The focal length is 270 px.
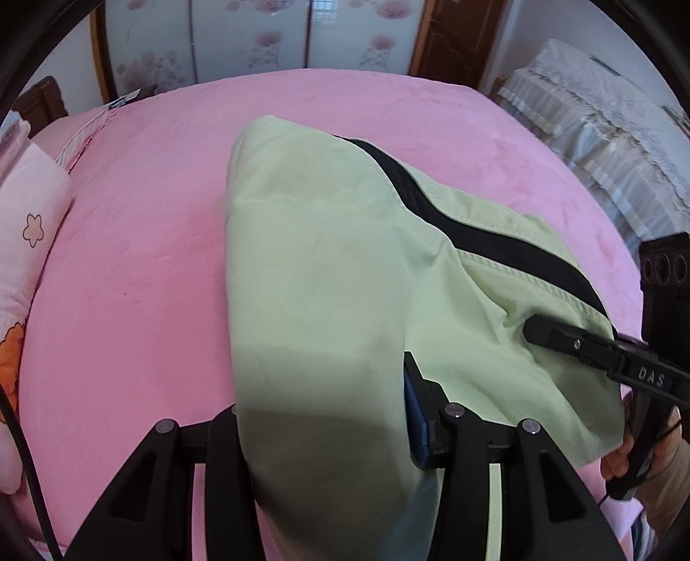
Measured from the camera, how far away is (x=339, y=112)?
0.574m

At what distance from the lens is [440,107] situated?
27.41 inches

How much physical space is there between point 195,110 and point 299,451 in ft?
2.962

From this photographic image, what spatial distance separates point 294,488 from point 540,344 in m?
0.184

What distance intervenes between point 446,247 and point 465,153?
0.493 m

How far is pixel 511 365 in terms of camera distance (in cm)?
16.0

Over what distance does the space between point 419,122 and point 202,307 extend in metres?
0.673

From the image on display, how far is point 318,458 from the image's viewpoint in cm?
7.0

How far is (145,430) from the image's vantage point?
200 millimetres

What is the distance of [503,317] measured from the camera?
0.585 feet

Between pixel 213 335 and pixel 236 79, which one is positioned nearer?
pixel 213 335

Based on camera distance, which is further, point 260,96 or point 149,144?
point 260,96

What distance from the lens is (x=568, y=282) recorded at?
0.164 m

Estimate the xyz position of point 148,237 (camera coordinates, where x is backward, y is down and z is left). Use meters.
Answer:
(-0.329, -0.083, 0.309)

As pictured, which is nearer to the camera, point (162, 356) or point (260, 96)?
point (162, 356)

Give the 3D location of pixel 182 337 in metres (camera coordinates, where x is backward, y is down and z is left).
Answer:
(-0.262, 0.054, 0.188)

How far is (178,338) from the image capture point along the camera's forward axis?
261mm

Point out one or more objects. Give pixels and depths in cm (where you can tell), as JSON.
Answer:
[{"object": "pink bed", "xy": [142, 225], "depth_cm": 34.1}, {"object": "pale green garment", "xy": [319, 268]}, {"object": "pillow", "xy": [26, 241]}]
